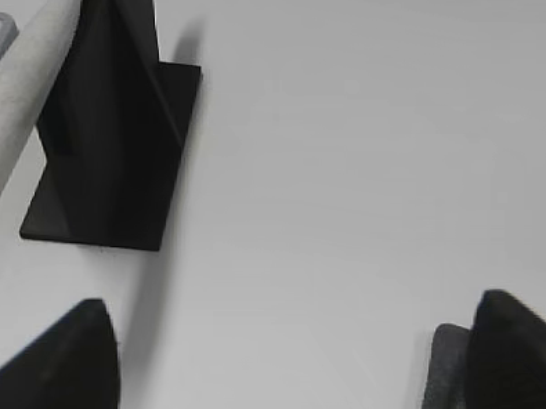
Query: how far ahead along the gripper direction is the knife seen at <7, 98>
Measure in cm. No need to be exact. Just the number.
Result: 15
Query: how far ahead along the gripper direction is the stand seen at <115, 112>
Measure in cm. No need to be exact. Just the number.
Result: 27
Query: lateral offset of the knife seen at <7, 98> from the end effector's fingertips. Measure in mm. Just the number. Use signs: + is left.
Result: 103
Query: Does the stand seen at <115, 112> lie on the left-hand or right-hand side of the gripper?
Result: left
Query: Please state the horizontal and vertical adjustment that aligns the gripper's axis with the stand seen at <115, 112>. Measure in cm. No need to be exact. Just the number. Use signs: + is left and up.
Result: [10, -3]
